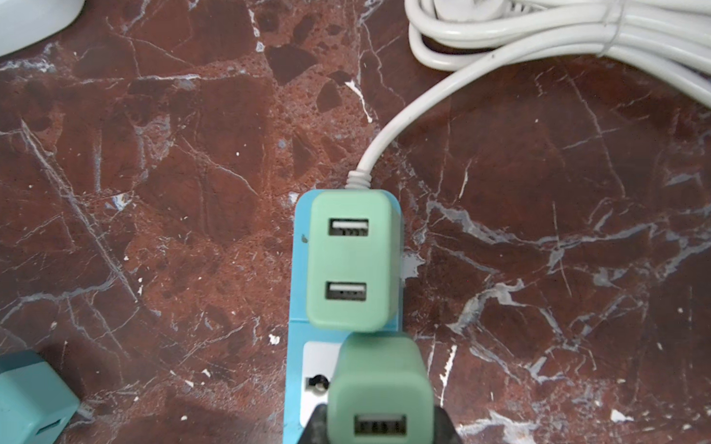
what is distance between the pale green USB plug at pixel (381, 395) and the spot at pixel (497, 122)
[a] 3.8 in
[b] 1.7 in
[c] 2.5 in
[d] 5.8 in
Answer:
[d]
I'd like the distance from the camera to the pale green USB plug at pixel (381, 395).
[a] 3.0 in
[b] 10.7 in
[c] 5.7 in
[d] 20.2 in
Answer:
[a]
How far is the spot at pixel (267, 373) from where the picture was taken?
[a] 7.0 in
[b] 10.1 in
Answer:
[a]
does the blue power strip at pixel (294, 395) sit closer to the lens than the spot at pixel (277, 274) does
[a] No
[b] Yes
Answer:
[b]
